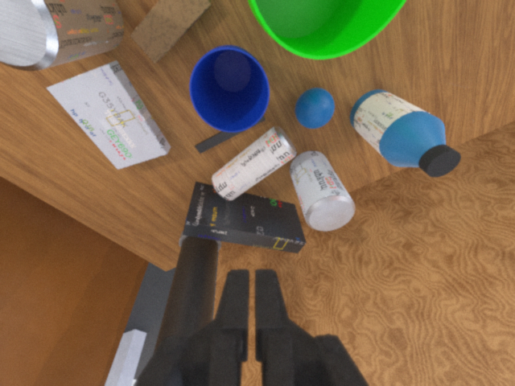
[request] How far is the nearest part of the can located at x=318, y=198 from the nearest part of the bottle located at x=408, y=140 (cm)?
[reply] approximately 5.9 centimeters
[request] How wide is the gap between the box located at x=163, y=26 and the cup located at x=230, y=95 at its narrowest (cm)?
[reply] approximately 3.5 centimeters
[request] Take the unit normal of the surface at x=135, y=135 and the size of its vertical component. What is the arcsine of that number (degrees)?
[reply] approximately 90 degrees
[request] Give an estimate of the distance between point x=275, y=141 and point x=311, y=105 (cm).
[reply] approximately 6.2 centimeters
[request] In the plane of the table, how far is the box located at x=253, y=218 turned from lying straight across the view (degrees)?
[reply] approximately 20 degrees
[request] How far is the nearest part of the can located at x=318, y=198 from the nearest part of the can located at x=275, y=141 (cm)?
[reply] approximately 2.0 centimeters
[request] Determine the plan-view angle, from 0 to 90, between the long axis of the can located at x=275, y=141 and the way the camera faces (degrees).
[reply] approximately 55 degrees
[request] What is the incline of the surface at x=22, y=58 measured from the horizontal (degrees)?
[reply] approximately 0 degrees
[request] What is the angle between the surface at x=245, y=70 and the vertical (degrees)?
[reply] approximately 90 degrees
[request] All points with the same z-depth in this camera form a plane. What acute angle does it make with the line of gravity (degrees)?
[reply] approximately 50 degrees
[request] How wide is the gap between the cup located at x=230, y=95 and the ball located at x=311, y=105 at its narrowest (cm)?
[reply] approximately 5.9 centimeters
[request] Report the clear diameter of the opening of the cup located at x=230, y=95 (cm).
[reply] approximately 6.9 centimeters
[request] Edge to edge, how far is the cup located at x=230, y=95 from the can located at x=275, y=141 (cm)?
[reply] approximately 5.5 centimeters
